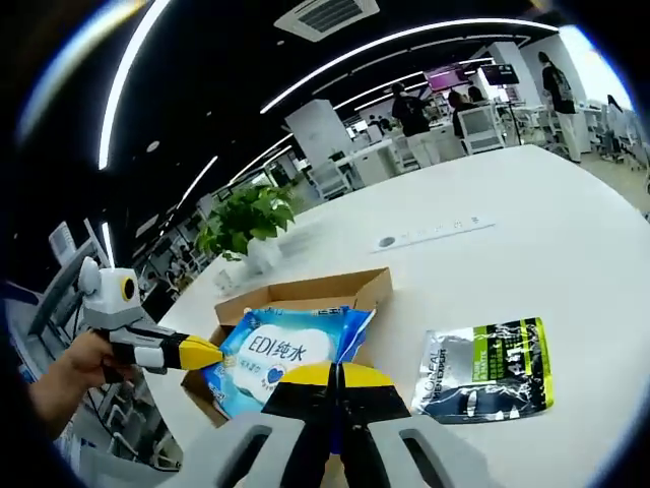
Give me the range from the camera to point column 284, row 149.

527.6cm

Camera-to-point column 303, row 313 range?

18.0cm

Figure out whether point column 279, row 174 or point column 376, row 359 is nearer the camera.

point column 376, row 359

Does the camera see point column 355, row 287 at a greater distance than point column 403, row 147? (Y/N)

N

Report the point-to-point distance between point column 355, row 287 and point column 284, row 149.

599.1cm

